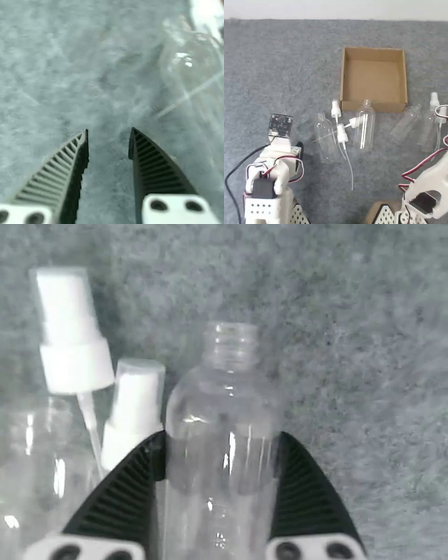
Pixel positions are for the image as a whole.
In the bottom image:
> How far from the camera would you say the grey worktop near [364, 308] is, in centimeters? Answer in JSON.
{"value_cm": 12.7}
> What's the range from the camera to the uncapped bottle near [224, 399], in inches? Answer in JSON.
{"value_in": 4.8}
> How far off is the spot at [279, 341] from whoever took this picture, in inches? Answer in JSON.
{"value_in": 5.1}
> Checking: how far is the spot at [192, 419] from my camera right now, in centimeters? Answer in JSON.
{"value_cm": 12.3}
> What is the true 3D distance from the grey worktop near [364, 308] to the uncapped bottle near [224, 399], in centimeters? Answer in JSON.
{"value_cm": 6.7}
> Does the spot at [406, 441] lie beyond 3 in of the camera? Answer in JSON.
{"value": true}
